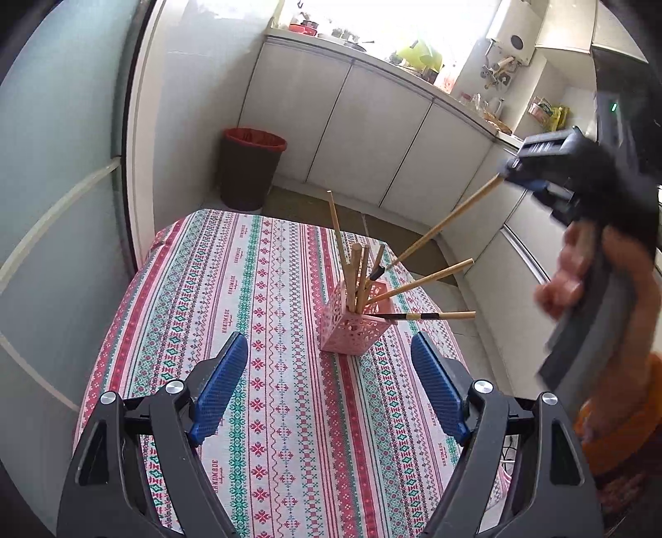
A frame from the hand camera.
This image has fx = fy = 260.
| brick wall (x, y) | brick wall not visible |
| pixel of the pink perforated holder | column 355, row 327 |
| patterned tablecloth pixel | column 268, row 330 |
